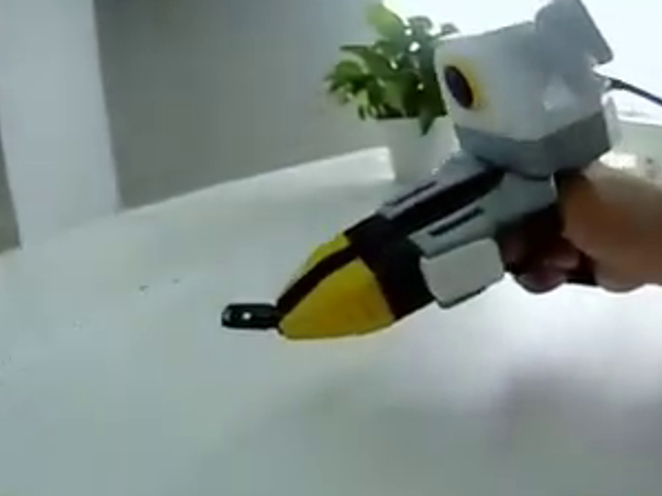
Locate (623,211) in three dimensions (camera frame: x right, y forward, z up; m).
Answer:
(0.134, 0.185, 0.020)

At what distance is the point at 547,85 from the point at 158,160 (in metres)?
3.272

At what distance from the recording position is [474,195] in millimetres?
223

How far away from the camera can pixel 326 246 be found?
23.5 centimetres

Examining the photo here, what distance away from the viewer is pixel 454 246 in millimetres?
182

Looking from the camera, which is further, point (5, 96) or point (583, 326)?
point (5, 96)

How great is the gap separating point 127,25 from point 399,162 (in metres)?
2.943

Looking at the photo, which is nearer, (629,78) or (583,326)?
(583,326)

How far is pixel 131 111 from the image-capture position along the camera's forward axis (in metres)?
3.112

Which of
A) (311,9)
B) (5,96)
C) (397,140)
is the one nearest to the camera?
(397,140)

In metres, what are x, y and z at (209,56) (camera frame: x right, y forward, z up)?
(-0.730, 2.698, 1.214)

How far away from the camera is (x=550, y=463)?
0.167m

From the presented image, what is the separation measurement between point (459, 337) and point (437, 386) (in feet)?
0.186

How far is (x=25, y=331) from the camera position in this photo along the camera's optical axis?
0.350 metres

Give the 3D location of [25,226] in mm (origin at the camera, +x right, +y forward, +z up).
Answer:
(-1569, 2064, 149)

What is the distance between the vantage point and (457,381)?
0.778 feet

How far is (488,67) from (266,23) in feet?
8.651

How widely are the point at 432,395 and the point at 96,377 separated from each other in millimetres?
207

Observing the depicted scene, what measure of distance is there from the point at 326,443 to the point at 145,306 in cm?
24.6

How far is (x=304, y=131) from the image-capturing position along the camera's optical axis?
2.561 meters

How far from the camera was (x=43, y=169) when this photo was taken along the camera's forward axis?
2128 millimetres

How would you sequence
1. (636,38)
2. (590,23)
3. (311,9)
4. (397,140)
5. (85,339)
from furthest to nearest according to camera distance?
(311,9) → (636,38) → (397,140) → (85,339) → (590,23)

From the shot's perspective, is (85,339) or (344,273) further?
(85,339)
